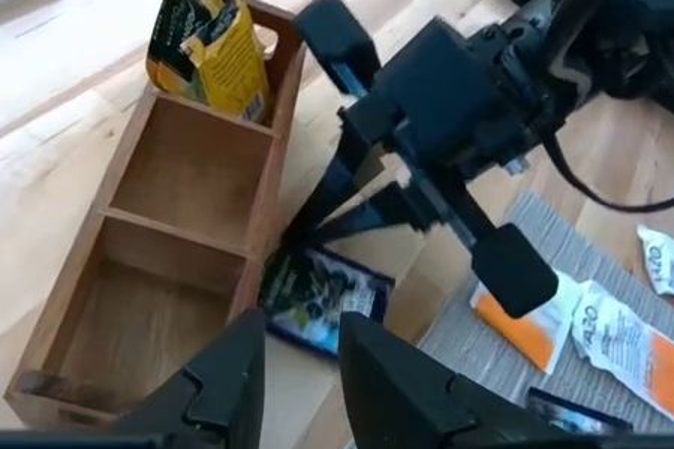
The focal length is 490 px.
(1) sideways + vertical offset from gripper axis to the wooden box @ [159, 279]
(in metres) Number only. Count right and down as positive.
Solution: (-0.065, 0.041)
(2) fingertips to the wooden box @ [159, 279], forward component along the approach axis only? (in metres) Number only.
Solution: 0.128
